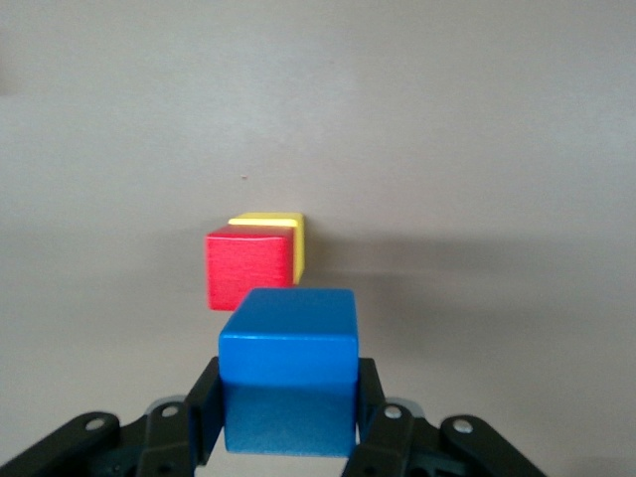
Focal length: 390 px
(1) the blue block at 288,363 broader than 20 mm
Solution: yep
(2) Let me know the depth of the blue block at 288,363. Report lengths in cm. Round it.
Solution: The camera is 13 cm from the blue block at 288,363.
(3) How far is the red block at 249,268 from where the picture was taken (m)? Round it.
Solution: Its depth is about 0.24 m.
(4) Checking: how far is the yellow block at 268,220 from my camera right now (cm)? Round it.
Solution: Looks like 29 cm.
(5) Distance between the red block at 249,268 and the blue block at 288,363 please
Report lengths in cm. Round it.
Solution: Looks like 11 cm.
